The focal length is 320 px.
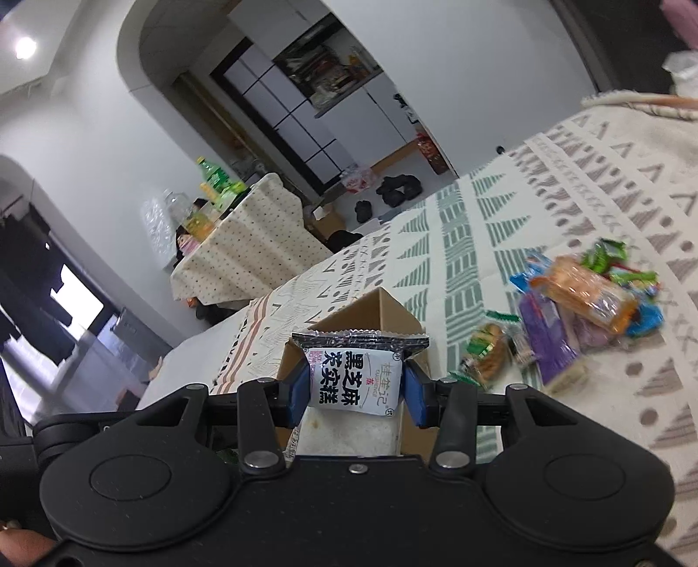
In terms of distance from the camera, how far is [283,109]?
2.95 metres

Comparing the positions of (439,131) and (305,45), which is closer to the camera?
(439,131)

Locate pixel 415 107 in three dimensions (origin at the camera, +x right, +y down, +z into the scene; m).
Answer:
(0.273, -0.847, 1.352)

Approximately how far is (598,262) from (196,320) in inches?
76.89

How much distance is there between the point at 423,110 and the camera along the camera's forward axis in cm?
135.8

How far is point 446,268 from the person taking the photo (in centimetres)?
48.4

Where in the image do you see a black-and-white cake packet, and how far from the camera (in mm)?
[356, 371], 127 mm

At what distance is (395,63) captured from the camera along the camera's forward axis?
4.015ft

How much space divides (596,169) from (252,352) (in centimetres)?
79.6

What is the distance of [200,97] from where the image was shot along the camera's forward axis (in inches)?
109.23

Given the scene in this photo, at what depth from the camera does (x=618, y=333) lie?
0.633ft

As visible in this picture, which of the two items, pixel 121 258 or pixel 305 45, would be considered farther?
pixel 305 45

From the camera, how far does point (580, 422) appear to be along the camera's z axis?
61mm

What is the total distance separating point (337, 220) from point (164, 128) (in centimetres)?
133.7

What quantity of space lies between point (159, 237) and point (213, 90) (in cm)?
217.4

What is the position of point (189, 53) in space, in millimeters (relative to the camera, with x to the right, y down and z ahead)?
(-1711, -2367, 2328)

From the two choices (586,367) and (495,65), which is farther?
(495,65)

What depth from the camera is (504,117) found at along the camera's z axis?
4.286 ft
